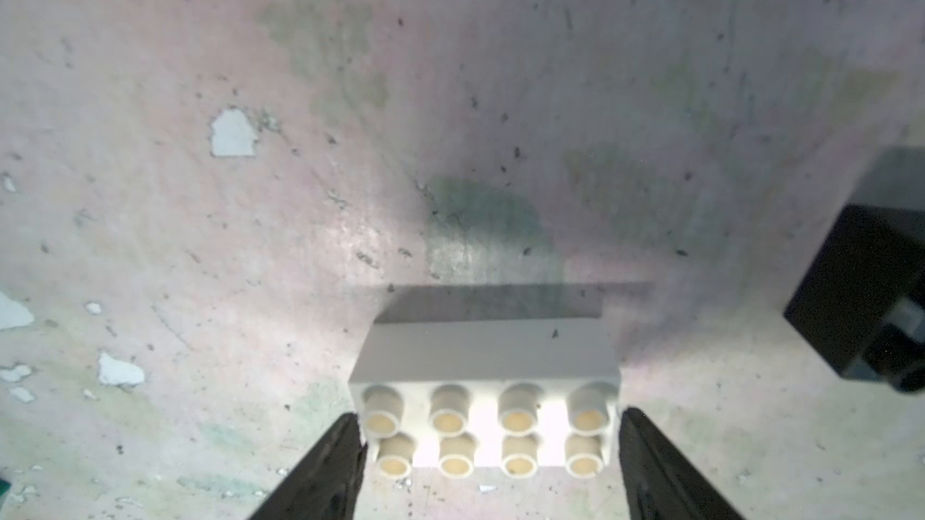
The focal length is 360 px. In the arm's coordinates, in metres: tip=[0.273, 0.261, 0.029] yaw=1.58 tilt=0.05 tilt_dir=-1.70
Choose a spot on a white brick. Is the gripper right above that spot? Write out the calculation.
White brick: pixel (485, 358)
Going straight down, the gripper lands at: (484, 424)
Gap right in the image: about 0.000 m
Gap up in the image: about 0.019 m
Image right, in the arm's axes = (cos(yaw), sin(yaw)) = (cos(1.58), sin(1.58)) = (-0.009, 1.000)
Image up, in the arm's axes = (-sin(yaw), cos(yaw)) = (-1.000, -0.009)
Move = gap right * image right + gap up * image up = 0.000 * (-0.009, 1.000) + 0.019 * (-1.000, -0.009) = (-0.019, 0.000) m
Goal = tip + move = (0.273, 0.261) + (-0.019, 0.000) = (0.254, 0.261) m
Distance to move = sqrt((-0.019)^2 + 0.000^2) = 0.019 m
Lined up (within 0.02 m)? 0.019 < 0.02, so yes
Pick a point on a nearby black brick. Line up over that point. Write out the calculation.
Nearby black brick: pixel (900, 296)
Going straight down, the gripper lands at: (484, 424)
Gap right in the image: about 0.082 m
Gap up in the image: about 0.043 m
Image right, in the arm's axes = (cos(yaw), sin(yaw)) = (cos(1.58), sin(1.58)) = (-0.009, 1.000)
Image up, in the arm's axes = (-sin(yaw), cos(yaw)) = (-1.000, -0.009)
Move = gap right * image right + gap up * image up = 0.082 * (-0.009, 1.000) + 0.043 * (-1.000, -0.009) = (-0.044, 0.082) m
Goal = tip + move = (0.273, 0.261) + (-0.044, 0.082) = (0.229, 0.343) m
Distance to move = sqrt((-0.044)^2 + 0.082^2) = 0.093 m
Lined up before the move (within 0.02 m)? 0.093 >= 0.02, so no
